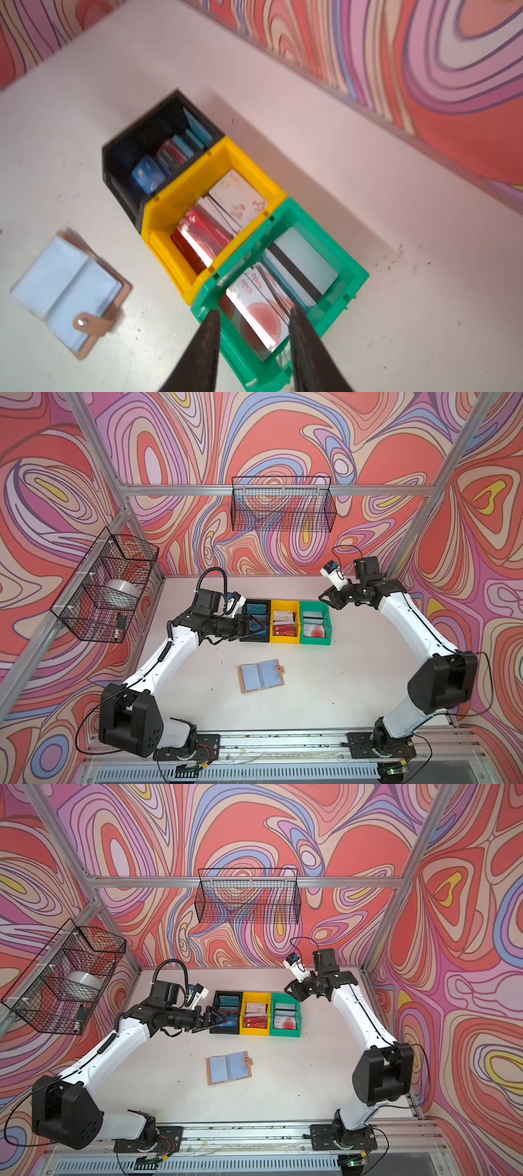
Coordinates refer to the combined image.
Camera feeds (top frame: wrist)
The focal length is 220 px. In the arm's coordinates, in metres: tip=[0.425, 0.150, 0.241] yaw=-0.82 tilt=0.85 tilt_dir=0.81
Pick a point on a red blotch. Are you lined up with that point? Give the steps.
Red blotch: at (256, 315)
Going straight down, the gripper lands at: (265, 300)
Offset right in the image ≈ -0.011 m
Offset up in the image ≈ -0.017 m
Image right, in the arm's axes = (cos(yaw), sin(yaw)) = (cos(-0.82), sin(-0.82)) = (0.682, -0.731)
Image up, in the arm's axes = (-sin(yaw), cos(yaw)) = (0.731, 0.682)
Move = offset right × image right + offset up × image up = -0.011 × (0.682, -0.731) + (-0.017) × (0.731, 0.682) = (-0.020, -0.004) m
New position = tip + move = (0.425, 0.150) + (-0.020, -0.004) = (0.405, 0.146) m
Length of the move = √((-0.020)² + (-0.004)²) = 0.02040 m
Lined up (within 0.02 m)? 0.02040 ≥ 0.02, so no
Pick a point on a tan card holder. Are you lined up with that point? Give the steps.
Tan card holder: at (69, 291)
Going straight down, the gripper lands at: (265, 300)
Offset right in the image ≈ -0.290 m
Offset up in the image ≈ 0.010 m
Image right, in the arm's axes = (cos(yaw), sin(yaw)) = (cos(-0.82), sin(-0.82)) = (0.682, -0.731)
Image up, in the arm's axes = (-sin(yaw), cos(yaw)) = (0.731, 0.682)
Move = offset right × image right + offset up × image up = -0.290 × (0.682, -0.731) + 0.010 × (0.731, 0.682) = (-0.190, 0.219) m
New position = tip + move = (0.425, 0.150) + (-0.190, 0.219) = (0.235, 0.369) m
Length of the move = √((-0.190)² + 0.219²) = 0.290 m
Lined up (within 0.02 m)? 0.290 ≥ 0.02, so no
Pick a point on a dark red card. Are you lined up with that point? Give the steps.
Dark red card: at (197, 237)
Going straight down, the gripper lands at: (265, 300)
Offset right in the image ≈ -0.100 m
Offset up in the image ≈ 0.080 m
Image right, in the arm's axes = (cos(yaw), sin(yaw)) = (cos(-0.82), sin(-0.82)) = (0.682, -0.731)
Image up, in the arm's axes = (-sin(yaw), cos(yaw)) = (0.731, 0.682)
Move = offset right × image right + offset up × image up = -0.100 × (0.682, -0.731) + 0.080 × (0.731, 0.682) = (-0.010, 0.128) m
New position = tip + move = (0.425, 0.150) + (-0.010, 0.128) = (0.415, 0.278) m
Length of the move = √((-0.010)² + 0.128²) = 0.128 m
Lined up (within 0.02 m)? 0.128 ≥ 0.02, so no
